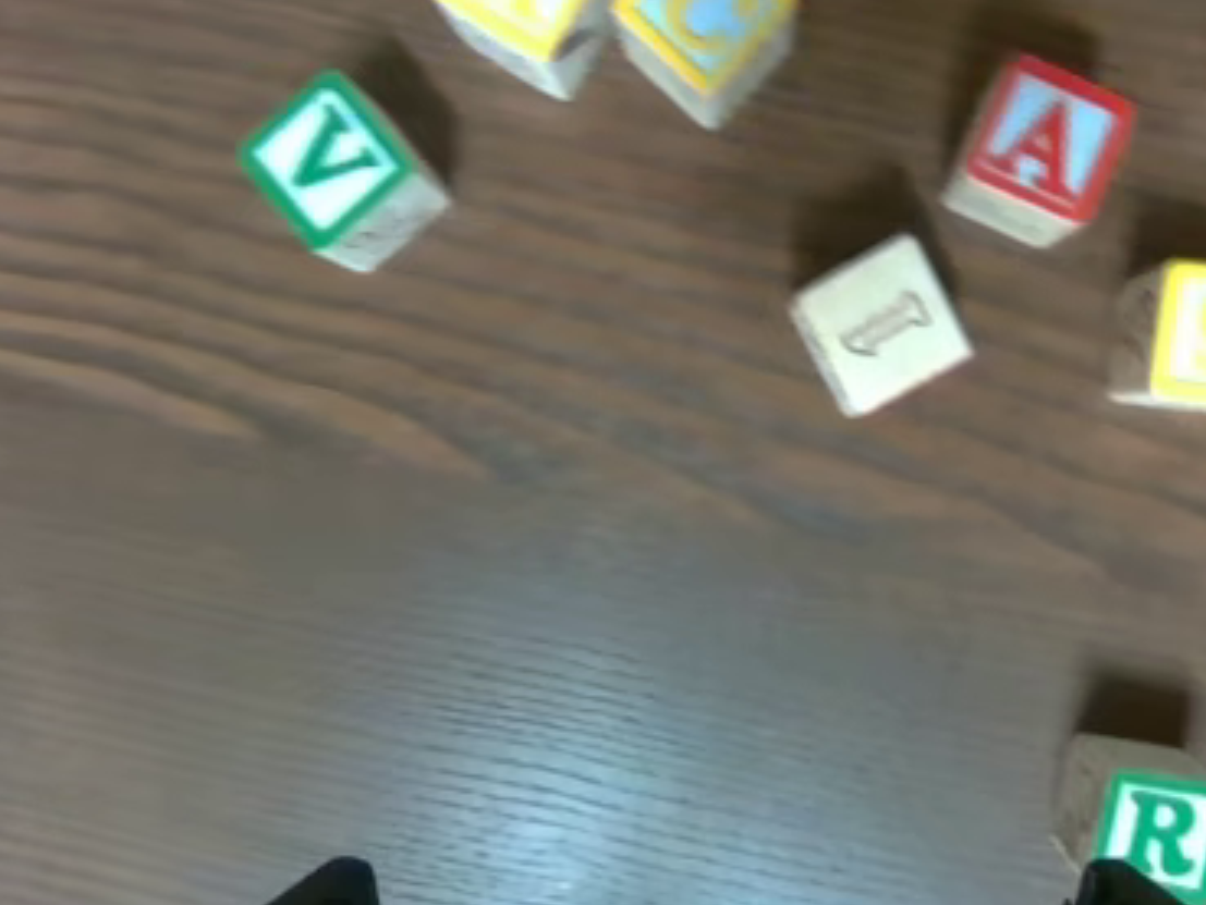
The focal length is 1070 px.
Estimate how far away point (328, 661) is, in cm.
27.9
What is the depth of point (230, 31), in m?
0.263
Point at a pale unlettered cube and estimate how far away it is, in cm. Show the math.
Location: (877, 321)
Edges: (814, 361), (944, 291)
Apparent span = √((944 - 814)² + (361 - 291)²) = 148 px
Physical span ≈ 3.2 cm
Distance = focal length × physical span / apparent span = 1070 × 3.2 / 148 = 23.1 cm
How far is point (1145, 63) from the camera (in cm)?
25.7
